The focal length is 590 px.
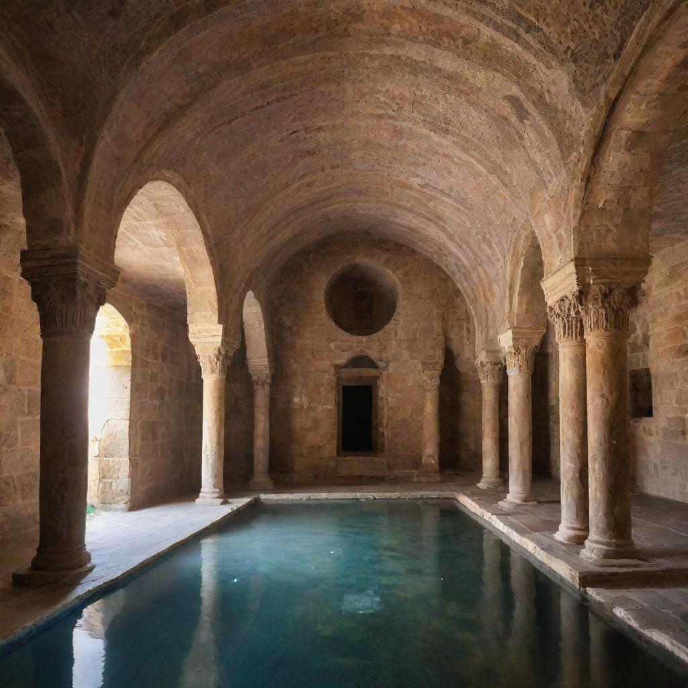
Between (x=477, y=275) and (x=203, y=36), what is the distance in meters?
7.20

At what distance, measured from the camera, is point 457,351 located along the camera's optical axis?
44.1 ft

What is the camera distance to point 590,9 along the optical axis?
15.8 ft

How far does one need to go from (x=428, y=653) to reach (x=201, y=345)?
695 cm

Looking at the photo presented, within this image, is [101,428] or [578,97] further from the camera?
[101,428]

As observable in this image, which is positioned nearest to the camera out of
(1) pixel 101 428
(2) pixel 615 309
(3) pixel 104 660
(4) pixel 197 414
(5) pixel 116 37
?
(3) pixel 104 660

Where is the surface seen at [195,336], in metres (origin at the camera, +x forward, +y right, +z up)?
(9.81, -2.48, 0.13)

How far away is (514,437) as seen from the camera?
9.42 m

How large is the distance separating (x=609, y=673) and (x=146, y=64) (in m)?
5.92

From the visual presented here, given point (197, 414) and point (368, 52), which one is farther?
point (197, 414)

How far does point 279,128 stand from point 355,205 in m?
3.91

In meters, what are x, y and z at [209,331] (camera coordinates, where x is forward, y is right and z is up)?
(9.70, -2.22, 0.21)

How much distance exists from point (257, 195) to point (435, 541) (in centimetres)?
568

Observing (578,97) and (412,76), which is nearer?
(578,97)

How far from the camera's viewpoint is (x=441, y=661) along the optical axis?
12.4 ft

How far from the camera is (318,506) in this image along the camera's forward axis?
10195mm

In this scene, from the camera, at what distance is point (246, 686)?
3.41 meters

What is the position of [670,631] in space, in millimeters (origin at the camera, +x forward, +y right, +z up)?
(4000, 2229, -1967)

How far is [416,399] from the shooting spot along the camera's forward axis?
1336cm

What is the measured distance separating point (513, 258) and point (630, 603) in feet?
18.5

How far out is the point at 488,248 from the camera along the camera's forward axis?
33.0 ft

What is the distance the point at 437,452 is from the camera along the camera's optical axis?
1283 centimetres

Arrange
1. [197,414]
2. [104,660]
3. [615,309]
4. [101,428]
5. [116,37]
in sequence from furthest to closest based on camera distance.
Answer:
1. [197,414]
2. [101,428]
3. [615,309]
4. [116,37]
5. [104,660]
